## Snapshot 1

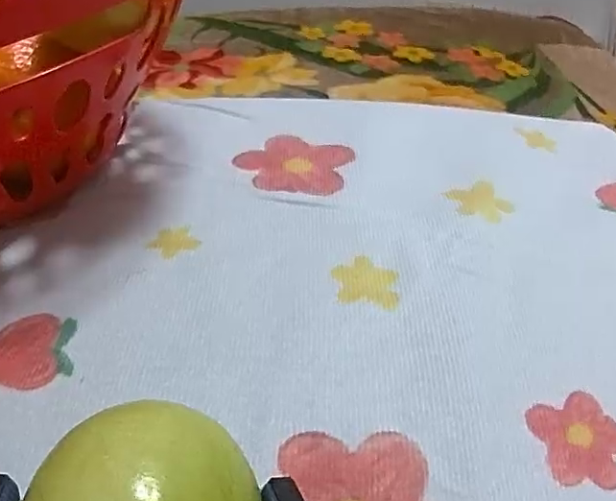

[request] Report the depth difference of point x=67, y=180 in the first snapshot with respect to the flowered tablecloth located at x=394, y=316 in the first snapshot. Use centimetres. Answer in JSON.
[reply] {"estimate_cm": 4.3}
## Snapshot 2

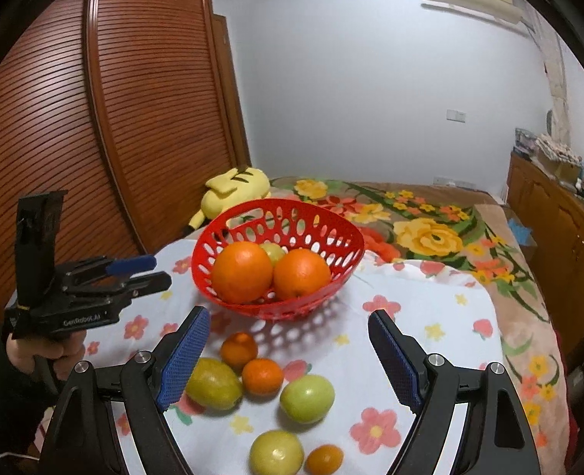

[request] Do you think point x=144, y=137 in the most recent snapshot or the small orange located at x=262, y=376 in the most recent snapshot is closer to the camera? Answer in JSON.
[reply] {"estimate": "small orange located at x=262, y=376 in the most recent snapshot"}
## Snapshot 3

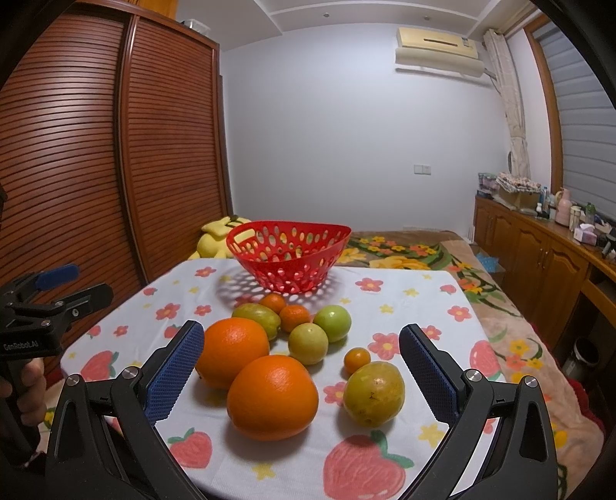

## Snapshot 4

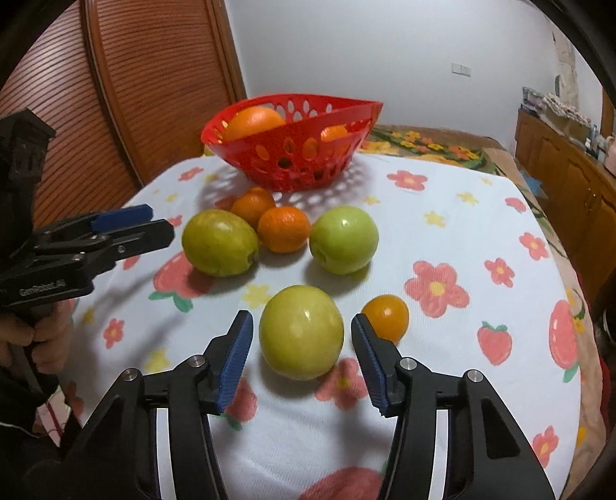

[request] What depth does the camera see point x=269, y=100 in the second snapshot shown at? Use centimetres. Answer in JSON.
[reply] {"estimate_cm": 194.3}
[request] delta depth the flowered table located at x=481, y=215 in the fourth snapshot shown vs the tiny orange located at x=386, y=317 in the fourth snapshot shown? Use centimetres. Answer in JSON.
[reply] {"estimate_cm": 8.3}
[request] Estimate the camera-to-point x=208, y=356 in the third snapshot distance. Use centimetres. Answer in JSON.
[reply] {"estimate_cm": 21.1}
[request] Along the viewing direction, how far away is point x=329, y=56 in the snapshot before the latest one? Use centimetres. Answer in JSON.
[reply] {"estimate_cm": 165.3}
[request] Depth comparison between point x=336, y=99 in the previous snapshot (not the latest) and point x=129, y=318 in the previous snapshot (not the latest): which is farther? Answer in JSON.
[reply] {"estimate": "point x=336, y=99 in the previous snapshot (not the latest)"}
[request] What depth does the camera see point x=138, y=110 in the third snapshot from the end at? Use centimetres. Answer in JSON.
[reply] {"estimate_cm": 68.0}
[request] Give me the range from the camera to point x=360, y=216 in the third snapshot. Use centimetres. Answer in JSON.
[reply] {"estimate_cm": 225.2}
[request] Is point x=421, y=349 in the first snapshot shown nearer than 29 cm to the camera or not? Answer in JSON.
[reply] {"estimate": true}
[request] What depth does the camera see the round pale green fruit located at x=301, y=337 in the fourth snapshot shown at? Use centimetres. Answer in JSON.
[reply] {"estimate_cm": 10.7}
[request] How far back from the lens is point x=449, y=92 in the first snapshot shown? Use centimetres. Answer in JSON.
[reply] {"estimate_cm": 101.0}
